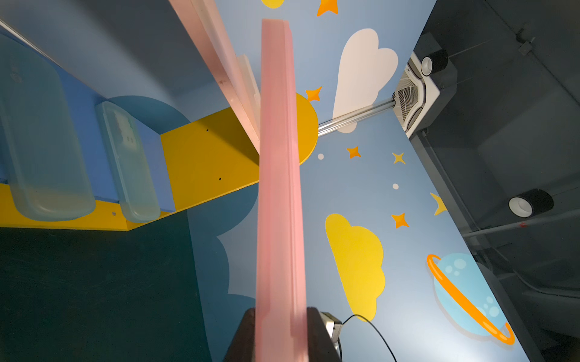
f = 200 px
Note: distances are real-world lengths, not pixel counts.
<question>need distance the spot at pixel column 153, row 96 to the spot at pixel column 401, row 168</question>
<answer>They're about 83.8 cm apart.</answer>
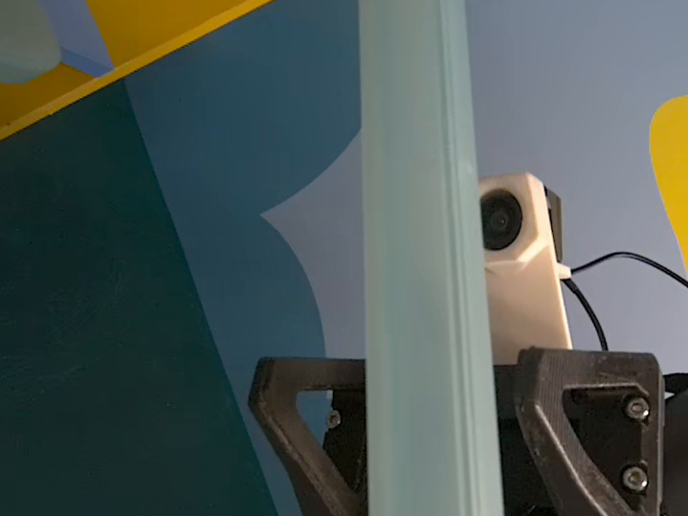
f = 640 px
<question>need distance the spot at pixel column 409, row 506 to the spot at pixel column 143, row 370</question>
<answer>They're about 55.3 cm apart.</answer>
